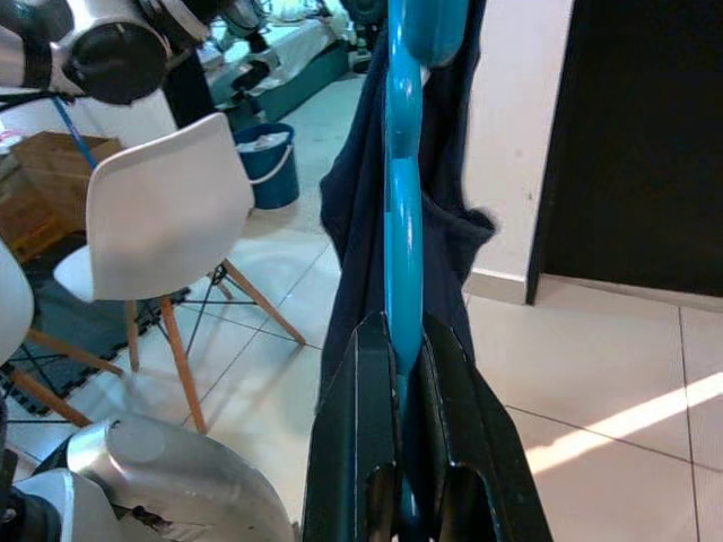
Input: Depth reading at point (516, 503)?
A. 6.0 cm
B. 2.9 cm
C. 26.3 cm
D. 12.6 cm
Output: A.
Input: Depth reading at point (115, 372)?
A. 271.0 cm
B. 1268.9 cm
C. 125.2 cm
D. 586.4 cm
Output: C.
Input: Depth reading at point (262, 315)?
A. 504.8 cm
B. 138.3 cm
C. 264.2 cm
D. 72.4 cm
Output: B.
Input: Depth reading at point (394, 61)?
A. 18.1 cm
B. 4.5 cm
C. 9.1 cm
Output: C.
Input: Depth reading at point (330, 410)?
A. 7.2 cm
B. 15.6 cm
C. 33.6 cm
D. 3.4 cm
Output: A.
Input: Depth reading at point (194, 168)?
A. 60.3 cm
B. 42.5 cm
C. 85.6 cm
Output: C.
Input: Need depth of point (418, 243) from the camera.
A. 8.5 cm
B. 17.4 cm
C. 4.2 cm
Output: A.
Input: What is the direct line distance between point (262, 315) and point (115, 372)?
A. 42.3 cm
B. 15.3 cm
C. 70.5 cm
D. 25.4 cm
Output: A.
